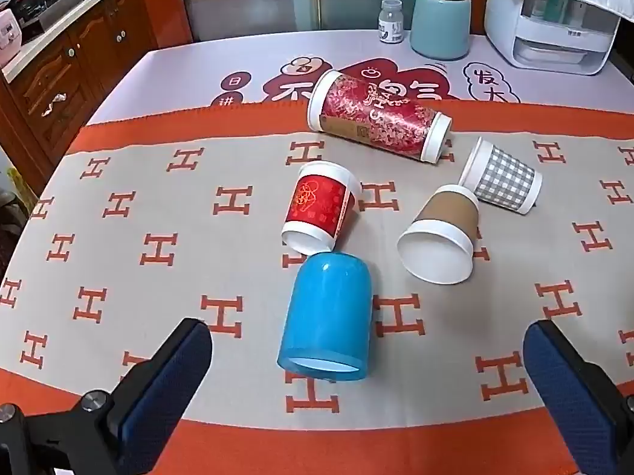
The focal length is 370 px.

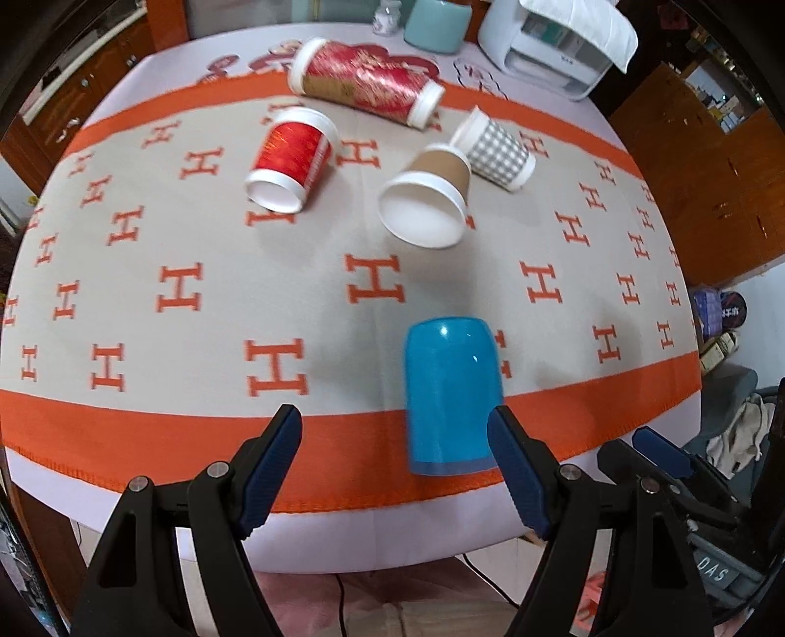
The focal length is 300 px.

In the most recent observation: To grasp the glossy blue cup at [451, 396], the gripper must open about 0.068 m.
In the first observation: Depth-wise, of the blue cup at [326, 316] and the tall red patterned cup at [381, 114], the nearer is the blue cup.
